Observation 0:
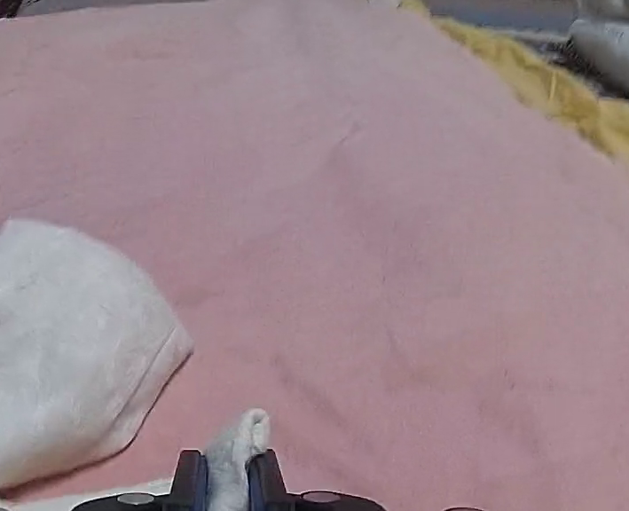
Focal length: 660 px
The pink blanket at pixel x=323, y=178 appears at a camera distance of 28.9 cm.
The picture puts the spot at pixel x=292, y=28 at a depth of 51.4 cm.
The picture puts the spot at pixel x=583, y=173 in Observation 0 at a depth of 31.6 cm.
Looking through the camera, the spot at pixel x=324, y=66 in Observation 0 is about 42.9 cm away.
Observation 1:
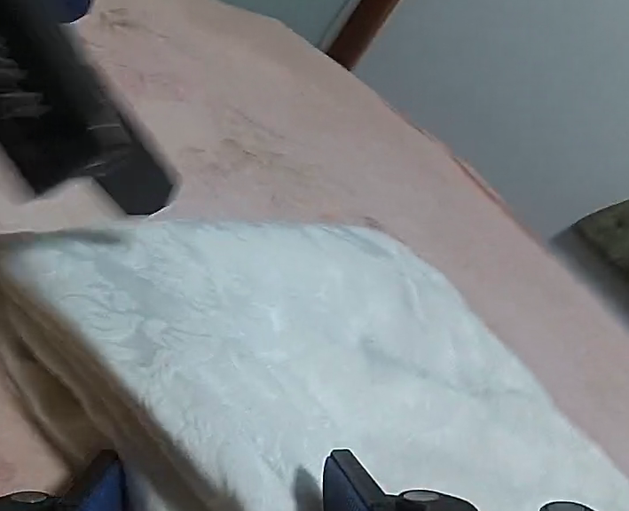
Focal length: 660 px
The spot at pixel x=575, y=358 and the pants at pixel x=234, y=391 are 44.4 cm apart.
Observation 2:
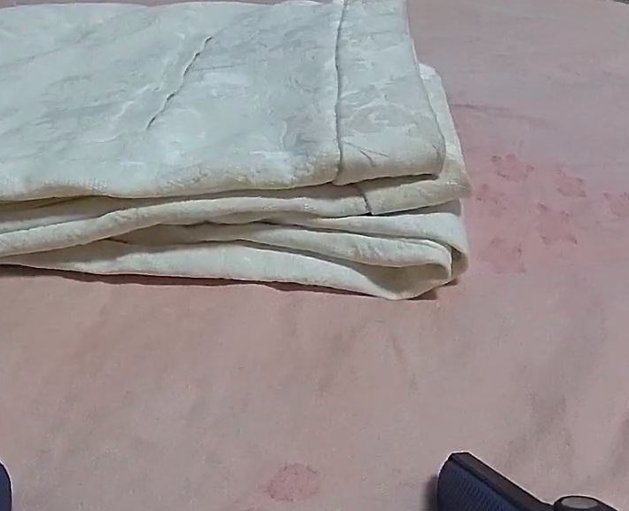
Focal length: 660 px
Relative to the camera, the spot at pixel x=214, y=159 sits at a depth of 19.8 cm.
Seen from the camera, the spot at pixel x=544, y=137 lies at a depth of 30.5 cm.
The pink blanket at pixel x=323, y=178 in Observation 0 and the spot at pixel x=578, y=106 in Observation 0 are 25.6 cm apart.
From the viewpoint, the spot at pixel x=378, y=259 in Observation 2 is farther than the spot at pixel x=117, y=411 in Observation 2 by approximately 4.3 cm.
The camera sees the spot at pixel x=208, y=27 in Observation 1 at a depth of 66.5 cm.
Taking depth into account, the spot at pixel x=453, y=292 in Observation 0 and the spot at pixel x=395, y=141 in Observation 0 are 12.2 cm apart.
